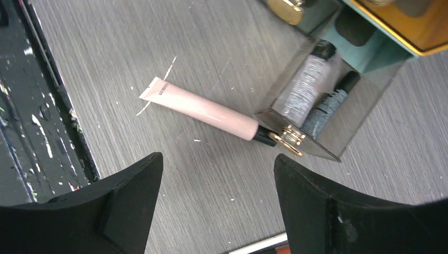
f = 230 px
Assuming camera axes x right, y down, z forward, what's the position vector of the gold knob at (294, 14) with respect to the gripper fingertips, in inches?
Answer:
(3.0, -5.2, 2.9)
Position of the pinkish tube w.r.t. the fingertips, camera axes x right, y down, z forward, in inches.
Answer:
(-2.3, -2.2, 3.4)
